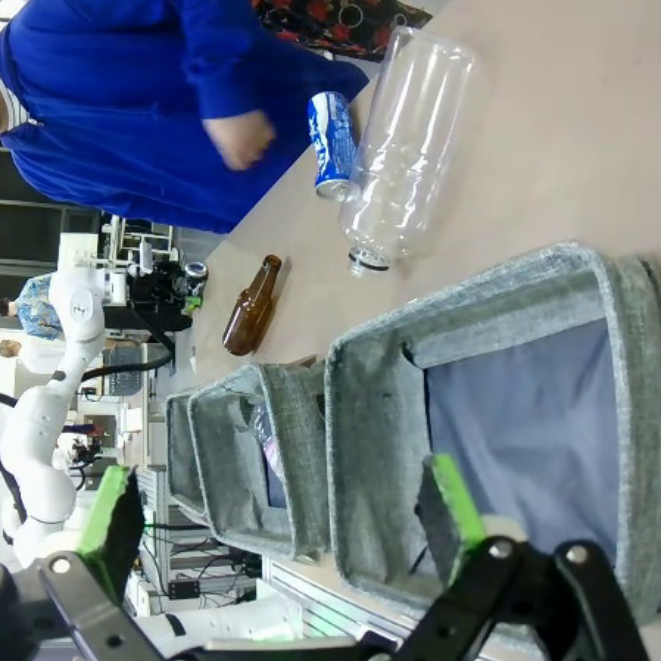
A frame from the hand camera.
Operator: How wide does the blue can located at 330,117 measure?
A) 4.4 centimetres
B) 2.3 centimetres
Robot: A
Operator: Please identify which of the blue can located at 330,117 and the brown bottle located at 251,312 is nearest the camera.
A) the brown bottle
B) the blue can
Robot: B
